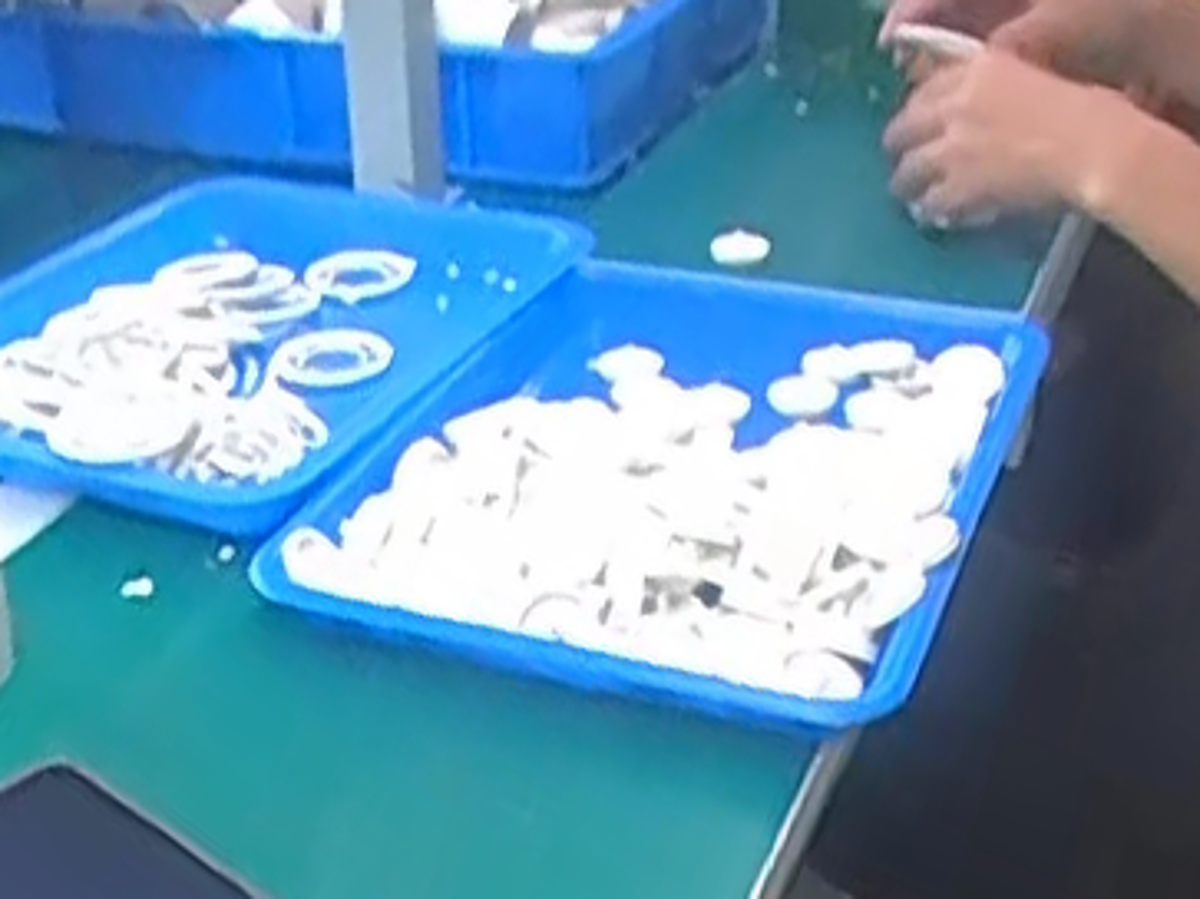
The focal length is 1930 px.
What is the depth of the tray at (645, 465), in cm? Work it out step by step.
Edges: (255, 554), (922, 664)
Actual span ≈ 29.8 cm
Apparent span = √((922 − 255)² + (664 − 554)²) = 676 px
Depth = focal length × actual span / apparent span = 1930 × 29.8 / 676 = 85.1 cm
